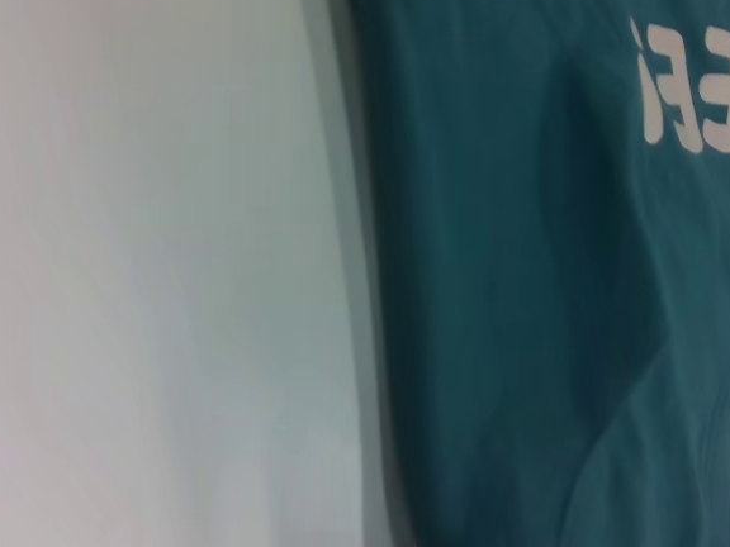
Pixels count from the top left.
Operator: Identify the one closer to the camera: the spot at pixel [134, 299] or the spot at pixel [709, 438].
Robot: spot at pixel [134, 299]
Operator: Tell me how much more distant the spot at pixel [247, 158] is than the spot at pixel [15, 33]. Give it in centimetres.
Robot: 3.1
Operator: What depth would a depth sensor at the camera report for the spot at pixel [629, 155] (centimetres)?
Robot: 25.4
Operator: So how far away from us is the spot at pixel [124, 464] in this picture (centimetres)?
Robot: 15.1
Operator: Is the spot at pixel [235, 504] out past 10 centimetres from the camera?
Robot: yes
